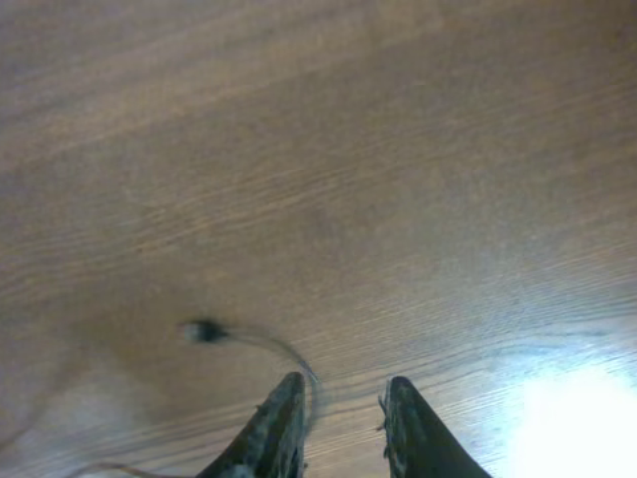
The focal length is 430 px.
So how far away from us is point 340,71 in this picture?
345 mm
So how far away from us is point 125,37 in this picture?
358 mm
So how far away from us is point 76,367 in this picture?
367 mm
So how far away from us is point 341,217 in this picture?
347 mm
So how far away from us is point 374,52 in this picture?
342 mm
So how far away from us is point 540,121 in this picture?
334 mm
